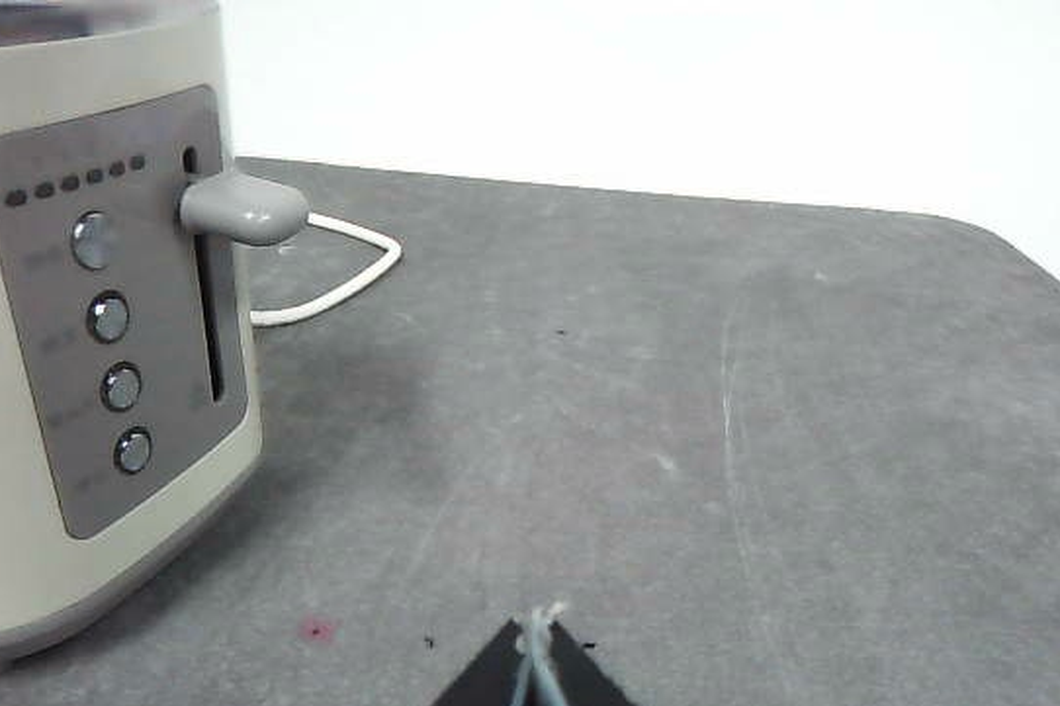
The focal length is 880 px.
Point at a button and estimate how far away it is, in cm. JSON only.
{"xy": [94, 229], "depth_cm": 22.0}
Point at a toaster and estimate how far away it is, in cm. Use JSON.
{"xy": [87, 425], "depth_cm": 23.5}
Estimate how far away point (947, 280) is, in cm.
62.3
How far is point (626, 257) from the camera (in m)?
0.607
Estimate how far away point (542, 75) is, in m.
0.681
